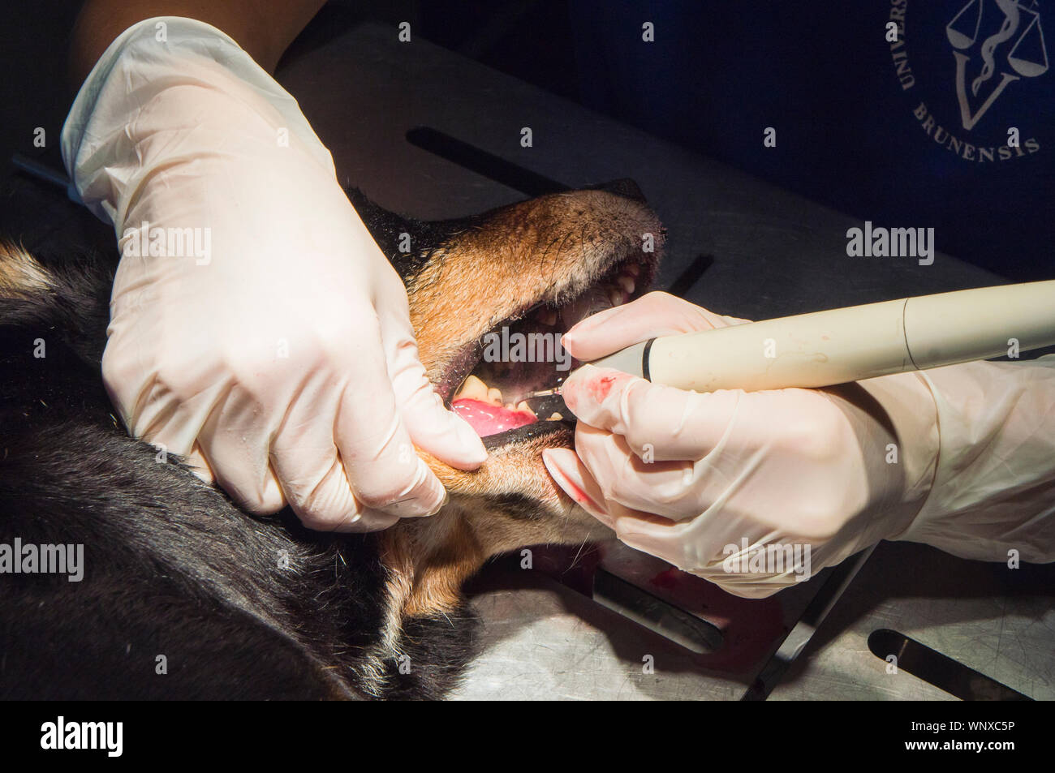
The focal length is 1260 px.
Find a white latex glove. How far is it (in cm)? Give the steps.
Position in the image: (256, 295)
Opposite edges: (122, 34), (375, 527)
Size in the image = √((375 - 122)² + (527 - 34)²) = 554 px
Actual size ≈ 18.5 cm
Depth = focal length · actual size / size in the image = 1260 · 18.5 / 554 = 42.1 cm
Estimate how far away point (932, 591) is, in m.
0.488
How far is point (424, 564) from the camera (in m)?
0.465
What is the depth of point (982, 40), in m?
0.523
